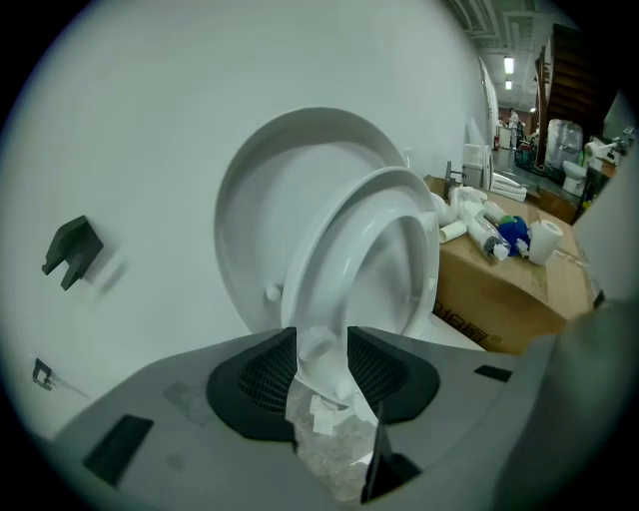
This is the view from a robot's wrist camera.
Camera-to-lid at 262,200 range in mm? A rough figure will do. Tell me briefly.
It's 152 millimeters away.
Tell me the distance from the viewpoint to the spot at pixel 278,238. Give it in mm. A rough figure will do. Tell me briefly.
It's roughly 173 millimeters from the lens.
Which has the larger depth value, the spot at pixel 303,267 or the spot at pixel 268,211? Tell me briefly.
Probably the spot at pixel 268,211.
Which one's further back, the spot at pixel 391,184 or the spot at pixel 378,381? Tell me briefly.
It's the spot at pixel 391,184.
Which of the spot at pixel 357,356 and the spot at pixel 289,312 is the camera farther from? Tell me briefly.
The spot at pixel 289,312 is further away.
